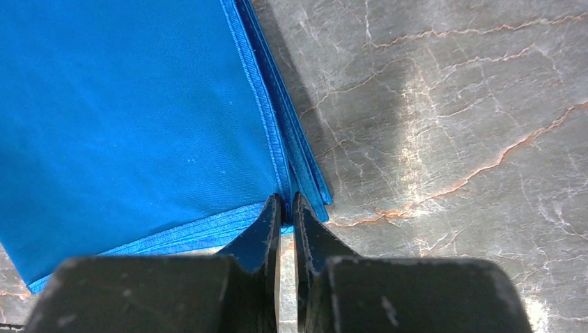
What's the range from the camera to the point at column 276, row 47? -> 13.9 cm.
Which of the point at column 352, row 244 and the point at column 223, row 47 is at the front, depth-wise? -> The point at column 223, row 47.
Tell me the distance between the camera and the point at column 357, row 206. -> 16.6 cm.
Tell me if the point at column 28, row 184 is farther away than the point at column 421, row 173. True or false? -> True.
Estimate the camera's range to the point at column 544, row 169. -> 13.5 cm.
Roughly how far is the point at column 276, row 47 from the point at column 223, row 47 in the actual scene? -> 2.6 cm.
